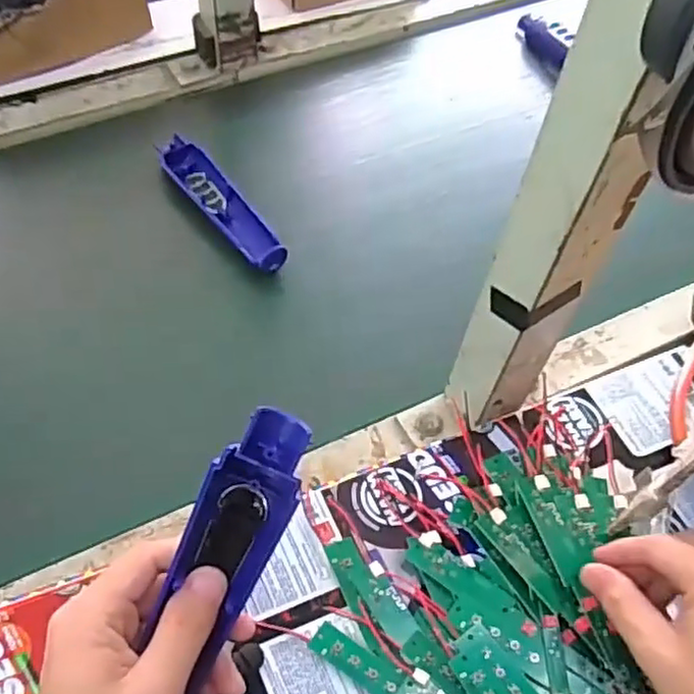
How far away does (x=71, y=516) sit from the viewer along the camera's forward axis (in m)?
0.645

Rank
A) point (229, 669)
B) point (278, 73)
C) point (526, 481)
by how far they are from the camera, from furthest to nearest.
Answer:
point (278, 73)
point (526, 481)
point (229, 669)

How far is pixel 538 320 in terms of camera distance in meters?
0.393

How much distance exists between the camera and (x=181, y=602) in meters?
0.283

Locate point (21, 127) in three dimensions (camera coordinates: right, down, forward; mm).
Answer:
(-296, -192, 656)

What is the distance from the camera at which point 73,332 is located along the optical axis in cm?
65.5

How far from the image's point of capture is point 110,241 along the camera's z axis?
0.679 meters

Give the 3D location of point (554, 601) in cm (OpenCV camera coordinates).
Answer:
(11.9, 14.8, 38.2)

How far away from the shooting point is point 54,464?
635 millimetres

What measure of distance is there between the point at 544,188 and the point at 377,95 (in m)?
0.431

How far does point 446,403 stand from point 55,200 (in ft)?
1.353

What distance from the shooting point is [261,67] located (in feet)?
2.418

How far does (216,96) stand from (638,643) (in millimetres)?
621

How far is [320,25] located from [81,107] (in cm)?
26.1

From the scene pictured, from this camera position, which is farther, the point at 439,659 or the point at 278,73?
the point at 278,73

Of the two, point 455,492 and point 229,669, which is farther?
point 455,492

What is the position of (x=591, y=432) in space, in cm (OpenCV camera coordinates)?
(17.0, 6.4, 48.4)

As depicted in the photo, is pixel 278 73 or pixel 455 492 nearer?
pixel 455 492

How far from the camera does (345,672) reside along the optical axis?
0.371 meters

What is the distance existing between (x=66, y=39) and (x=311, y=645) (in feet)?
1.911

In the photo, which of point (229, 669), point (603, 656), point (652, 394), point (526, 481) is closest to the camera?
point (229, 669)

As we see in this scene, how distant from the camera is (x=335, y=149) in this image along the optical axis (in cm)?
68.7

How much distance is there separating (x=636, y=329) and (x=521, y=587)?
25.8 cm
